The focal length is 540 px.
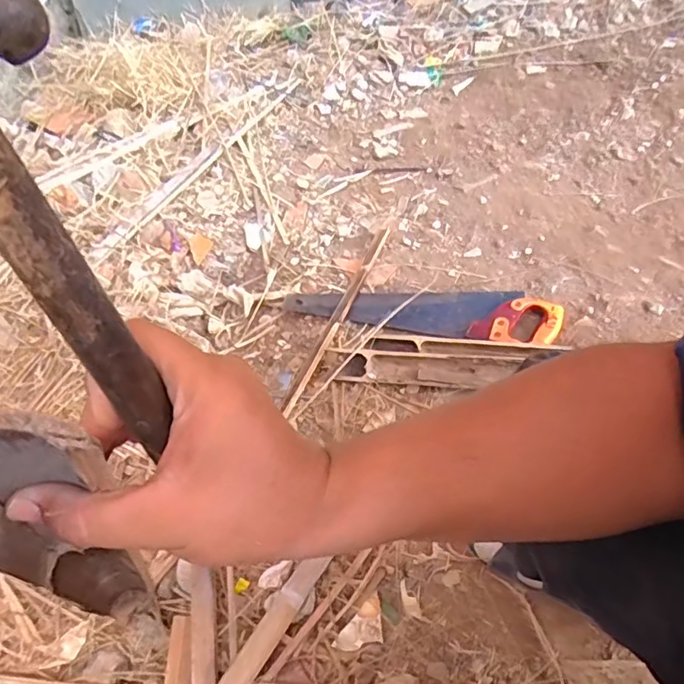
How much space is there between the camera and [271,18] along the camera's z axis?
6.380 ft

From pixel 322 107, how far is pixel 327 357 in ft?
3.147

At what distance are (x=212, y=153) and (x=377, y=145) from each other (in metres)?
0.440

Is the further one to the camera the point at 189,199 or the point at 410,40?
the point at 410,40

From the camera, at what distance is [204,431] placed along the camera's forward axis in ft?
0.741

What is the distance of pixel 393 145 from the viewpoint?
59.05 inches

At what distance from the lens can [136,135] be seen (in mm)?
1538

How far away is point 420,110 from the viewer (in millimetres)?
1570

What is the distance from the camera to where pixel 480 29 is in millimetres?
1825

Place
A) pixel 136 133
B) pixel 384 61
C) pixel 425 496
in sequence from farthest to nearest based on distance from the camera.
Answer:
pixel 384 61, pixel 136 133, pixel 425 496

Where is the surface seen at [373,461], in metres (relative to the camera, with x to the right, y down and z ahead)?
(0.015, 0.057, 0.256)

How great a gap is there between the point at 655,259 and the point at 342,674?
97.1 cm

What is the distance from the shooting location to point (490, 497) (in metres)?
0.264

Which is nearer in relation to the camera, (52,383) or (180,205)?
(52,383)

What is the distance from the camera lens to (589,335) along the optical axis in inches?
37.80

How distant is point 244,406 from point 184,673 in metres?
0.590

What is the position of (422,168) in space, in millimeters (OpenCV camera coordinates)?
(209, -447, 1404)

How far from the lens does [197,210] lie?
1338 mm

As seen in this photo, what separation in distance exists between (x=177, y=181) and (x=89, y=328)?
1314 millimetres

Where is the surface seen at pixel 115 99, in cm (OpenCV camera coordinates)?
(-65.6, -70.8, 168.1)

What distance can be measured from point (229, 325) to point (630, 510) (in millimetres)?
935

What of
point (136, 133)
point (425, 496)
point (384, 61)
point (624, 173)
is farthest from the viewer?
point (384, 61)

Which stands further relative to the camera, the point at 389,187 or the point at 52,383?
the point at 389,187
